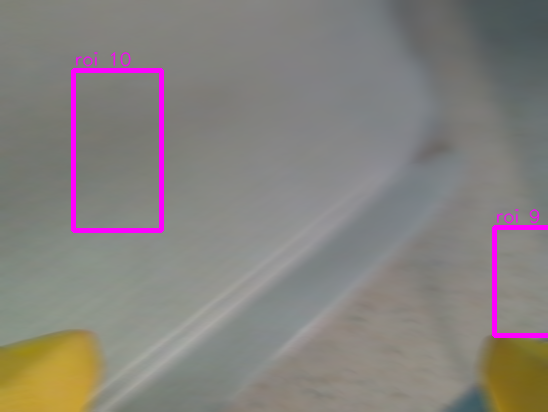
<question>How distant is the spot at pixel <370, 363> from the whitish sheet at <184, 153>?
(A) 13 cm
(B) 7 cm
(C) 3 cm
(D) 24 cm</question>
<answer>(A) 13 cm</answer>
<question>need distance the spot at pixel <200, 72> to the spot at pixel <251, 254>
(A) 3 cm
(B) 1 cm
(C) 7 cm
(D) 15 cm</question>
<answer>(C) 7 cm</answer>
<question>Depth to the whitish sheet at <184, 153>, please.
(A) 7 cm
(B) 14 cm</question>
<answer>(B) 14 cm</answer>
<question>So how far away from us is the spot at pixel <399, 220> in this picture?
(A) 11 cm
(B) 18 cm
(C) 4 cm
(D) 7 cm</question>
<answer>(B) 18 cm</answer>
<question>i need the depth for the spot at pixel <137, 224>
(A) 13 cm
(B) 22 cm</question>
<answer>(A) 13 cm</answer>
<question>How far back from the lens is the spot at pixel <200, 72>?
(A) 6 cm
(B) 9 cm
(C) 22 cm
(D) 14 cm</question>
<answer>(D) 14 cm</answer>
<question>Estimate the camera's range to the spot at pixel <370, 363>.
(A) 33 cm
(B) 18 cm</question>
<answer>(B) 18 cm</answer>
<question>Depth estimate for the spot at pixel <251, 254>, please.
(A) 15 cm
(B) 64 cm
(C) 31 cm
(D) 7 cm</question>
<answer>(A) 15 cm</answer>
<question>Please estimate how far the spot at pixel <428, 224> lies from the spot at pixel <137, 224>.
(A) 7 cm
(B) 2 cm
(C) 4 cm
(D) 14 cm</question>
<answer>(D) 14 cm</answer>
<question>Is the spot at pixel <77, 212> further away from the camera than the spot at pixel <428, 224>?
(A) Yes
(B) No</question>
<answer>(B) No</answer>
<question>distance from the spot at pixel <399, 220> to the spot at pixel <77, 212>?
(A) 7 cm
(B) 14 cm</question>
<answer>(B) 14 cm</answer>
